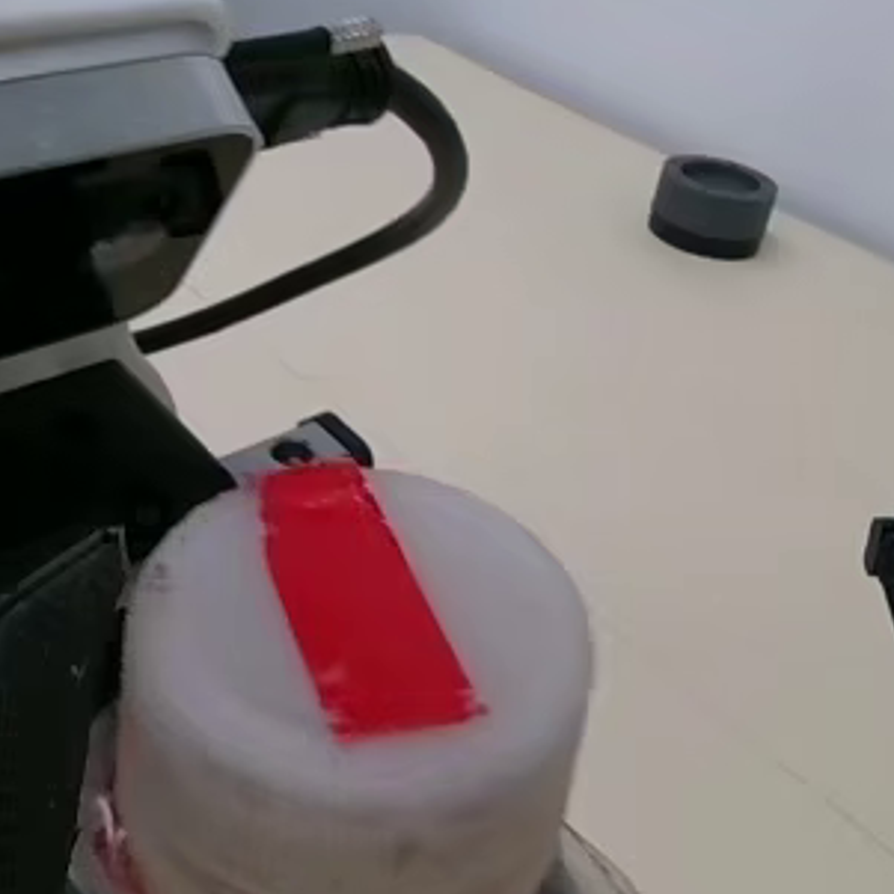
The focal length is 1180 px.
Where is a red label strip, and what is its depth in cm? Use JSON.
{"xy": [381, 660], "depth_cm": 9.6}
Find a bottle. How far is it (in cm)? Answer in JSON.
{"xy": [334, 880], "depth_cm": 9.2}
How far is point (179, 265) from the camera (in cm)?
14.5
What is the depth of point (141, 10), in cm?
11.3
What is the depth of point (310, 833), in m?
0.090
